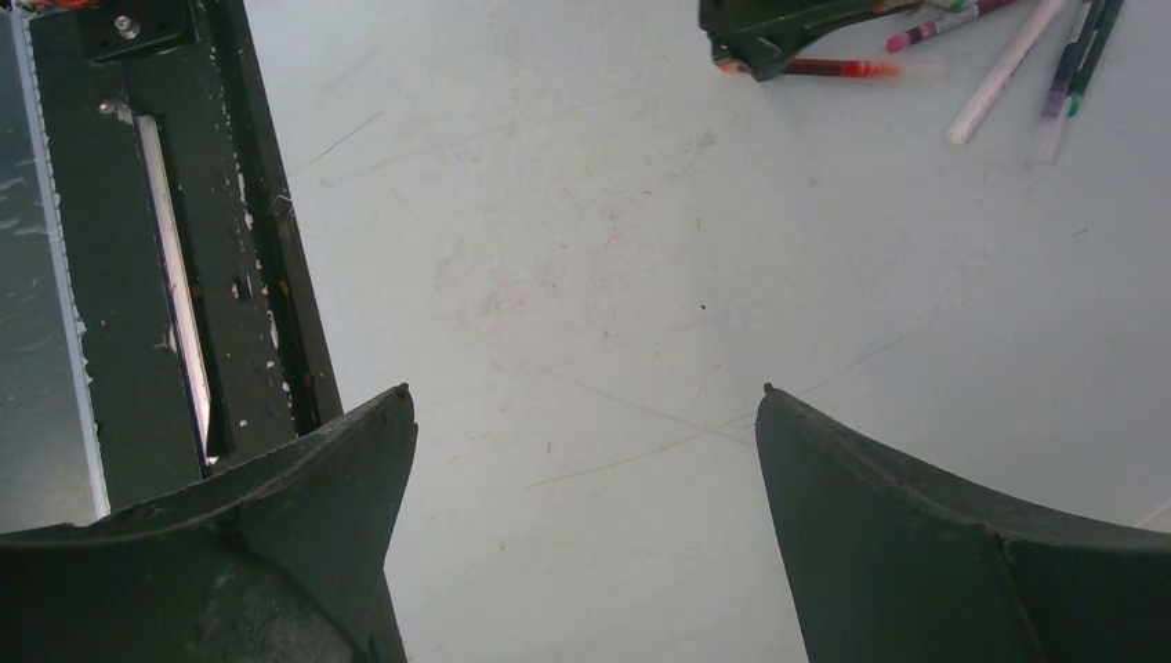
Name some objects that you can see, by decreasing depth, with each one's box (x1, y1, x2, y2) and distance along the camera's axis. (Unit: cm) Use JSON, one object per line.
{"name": "green marker", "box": [1069, 0, 1124, 117], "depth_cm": 37.2}
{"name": "white marker", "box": [947, 0, 1066, 145], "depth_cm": 36.9}
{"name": "purple marker", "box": [1029, 0, 1106, 163], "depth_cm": 36.7}

